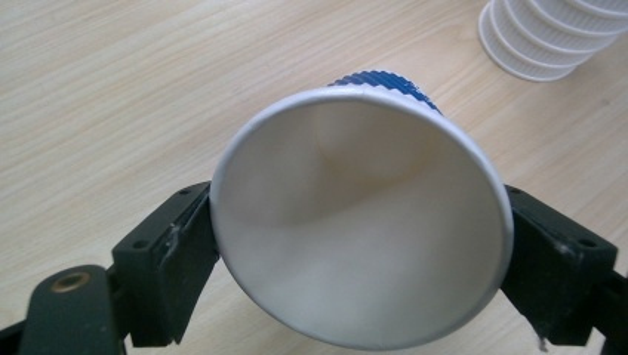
(1) Tell me how wide the cup at 363,215 is. (in cm) Roughly is fine.
Solution: 7 cm
